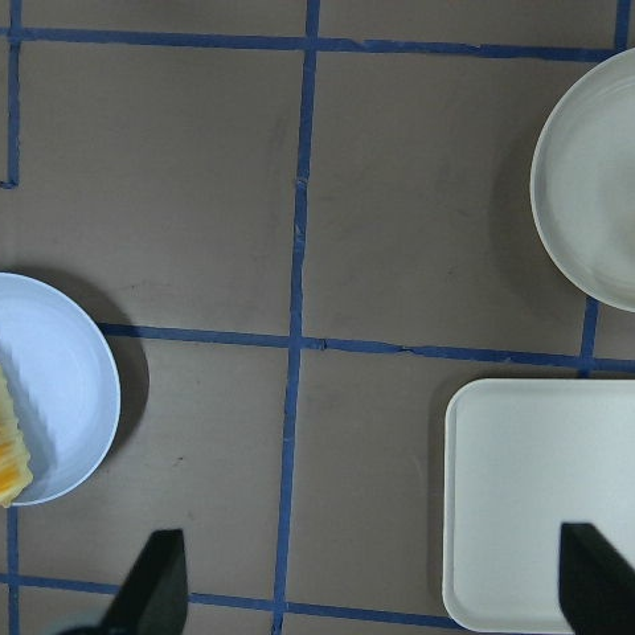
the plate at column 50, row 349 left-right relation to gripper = left
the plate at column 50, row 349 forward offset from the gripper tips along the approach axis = 36.7 centimetres
